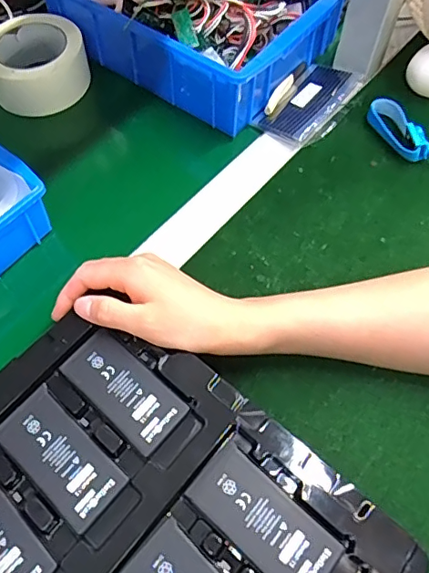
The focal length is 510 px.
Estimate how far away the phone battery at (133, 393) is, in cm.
35.5
